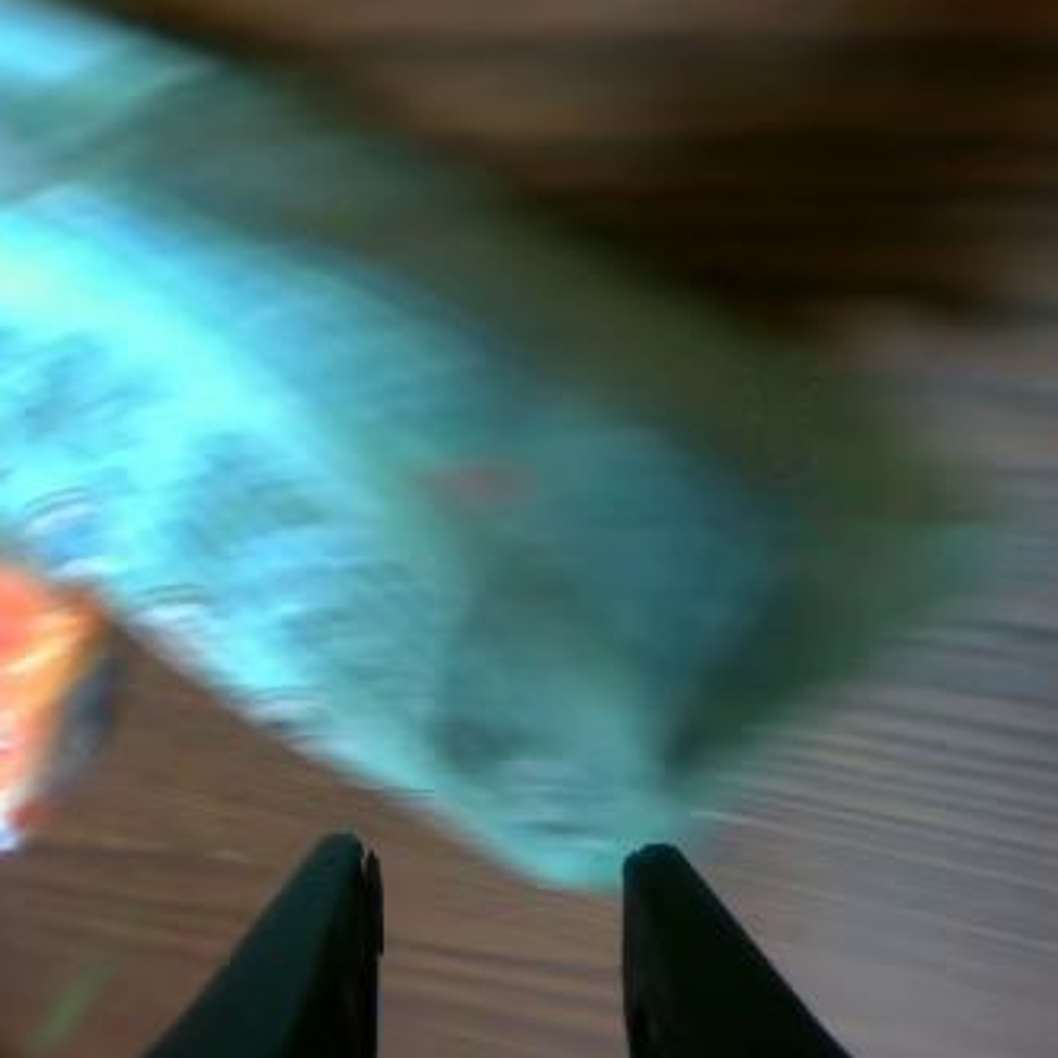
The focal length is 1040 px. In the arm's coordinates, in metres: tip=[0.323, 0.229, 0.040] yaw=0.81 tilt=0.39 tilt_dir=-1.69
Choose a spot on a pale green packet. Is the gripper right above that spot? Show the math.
Pale green packet: at (506, 519)
Going straight down, the gripper lands at: (592, 716)
Offset right in the picture ≈ -0.012 m
Offset up in the picture ≈ 0.019 m
Picture right, in the arm's axes = (cos(yaw), sin(yaw)) = (cos(0.81), sin(0.81)) = (0.689, 0.724)
Picture up, in the arm's axes = (-sin(yaw), cos(yaw)) = (-0.724, 0.689)
Move = offset right × picture right + offset up × picture up = -0.012 × (0.689, 0.724) + 0.019 × (-0.724, 0.689) = (-0.022, 0.004) m
Goal = tip + move = (0.323, 0.229) + (-0.022, 0.004) = (0.301, 0.233) m
Distance to move = √((-0.022)² + 0.004²) = 0.022 m
Lined up (within 0.02 m)? 0.022 ≥ 0.02, so no
